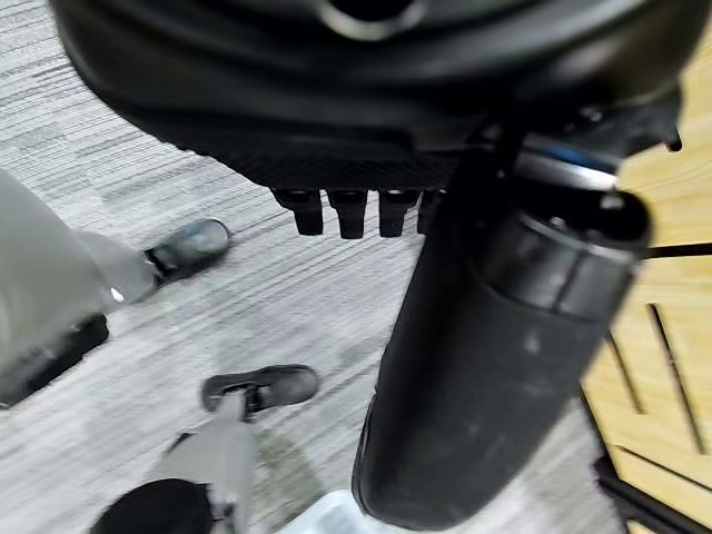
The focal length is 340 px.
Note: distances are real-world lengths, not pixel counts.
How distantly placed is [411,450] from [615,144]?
2.57 inches

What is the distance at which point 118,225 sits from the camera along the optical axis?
55.3 centimetres

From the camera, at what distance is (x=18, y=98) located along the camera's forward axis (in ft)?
1.70

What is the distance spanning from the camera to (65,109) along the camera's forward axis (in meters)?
0.54

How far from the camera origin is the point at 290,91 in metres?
0.05

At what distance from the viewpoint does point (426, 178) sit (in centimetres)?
7.8

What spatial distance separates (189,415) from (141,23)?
2.170ft

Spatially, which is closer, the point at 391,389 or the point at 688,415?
the point at 391,389

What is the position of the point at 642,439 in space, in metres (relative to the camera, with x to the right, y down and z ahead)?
(0.506, 0.300, 0.639)

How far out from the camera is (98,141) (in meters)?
0.55

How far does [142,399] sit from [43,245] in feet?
1.56

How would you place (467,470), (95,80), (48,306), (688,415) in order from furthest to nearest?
(688,415) > (48,306) > (467,470) > (95,80)

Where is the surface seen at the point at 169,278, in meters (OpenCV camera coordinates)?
(-0.342, -0.003, 0.568)

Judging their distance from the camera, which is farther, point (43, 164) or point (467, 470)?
point (43, 164)

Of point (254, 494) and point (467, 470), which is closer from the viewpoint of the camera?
point (467, 470)

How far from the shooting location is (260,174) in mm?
79

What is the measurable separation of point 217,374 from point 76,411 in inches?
8.48

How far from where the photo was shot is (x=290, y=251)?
0.62m

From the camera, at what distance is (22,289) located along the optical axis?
0.17 metres

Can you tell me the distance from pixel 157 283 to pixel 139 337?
0.312 feet

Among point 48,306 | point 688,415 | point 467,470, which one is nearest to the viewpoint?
point 467,470

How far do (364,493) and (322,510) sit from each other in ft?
2.02

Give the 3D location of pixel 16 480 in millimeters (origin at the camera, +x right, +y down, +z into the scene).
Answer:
(-562, 313, 515)
